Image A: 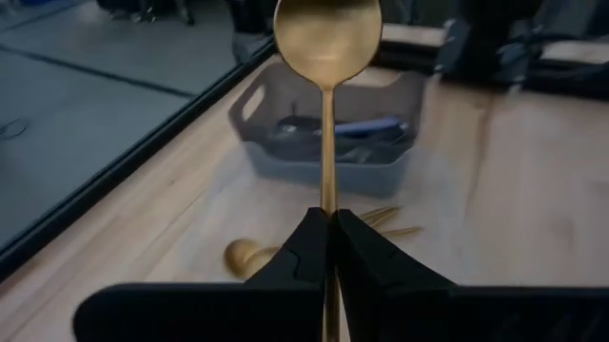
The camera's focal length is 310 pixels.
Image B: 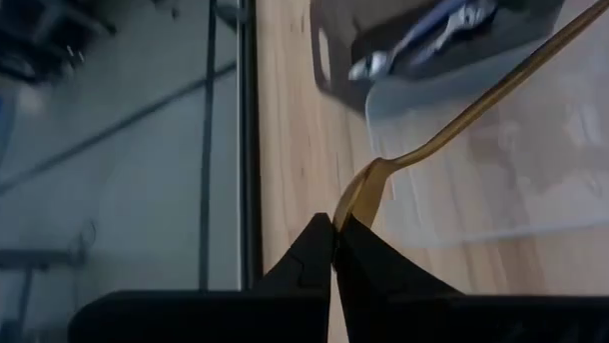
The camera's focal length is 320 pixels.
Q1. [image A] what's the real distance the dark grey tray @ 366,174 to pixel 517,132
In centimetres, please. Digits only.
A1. 22.0

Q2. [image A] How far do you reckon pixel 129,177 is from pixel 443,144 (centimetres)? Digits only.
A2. 39.8

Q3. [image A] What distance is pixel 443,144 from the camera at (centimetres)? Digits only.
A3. 38.1

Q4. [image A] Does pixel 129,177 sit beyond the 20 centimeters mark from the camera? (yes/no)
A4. yes

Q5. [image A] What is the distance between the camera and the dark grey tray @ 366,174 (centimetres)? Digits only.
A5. 31.7

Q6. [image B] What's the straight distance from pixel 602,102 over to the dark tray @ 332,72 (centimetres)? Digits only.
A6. 22.8

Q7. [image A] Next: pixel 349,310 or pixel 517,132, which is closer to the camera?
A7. pixel 349,310

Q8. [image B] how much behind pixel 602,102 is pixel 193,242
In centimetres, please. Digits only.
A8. 147.0

